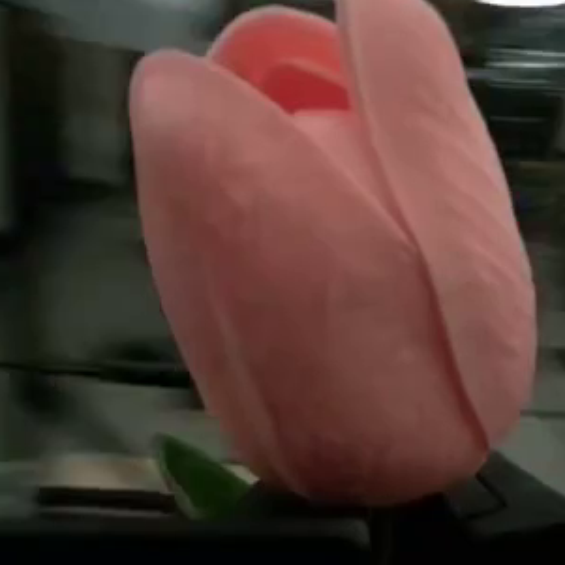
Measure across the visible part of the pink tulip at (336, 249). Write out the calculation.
Real size ≈ 7.2 cm
Opposite edges: (247, 13), (429, 495)
Size in pixels = √((429 − 247)² + (495 − 13)²) = 515 px
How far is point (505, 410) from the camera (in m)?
0.076
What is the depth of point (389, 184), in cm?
7.4
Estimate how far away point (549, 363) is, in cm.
358.0
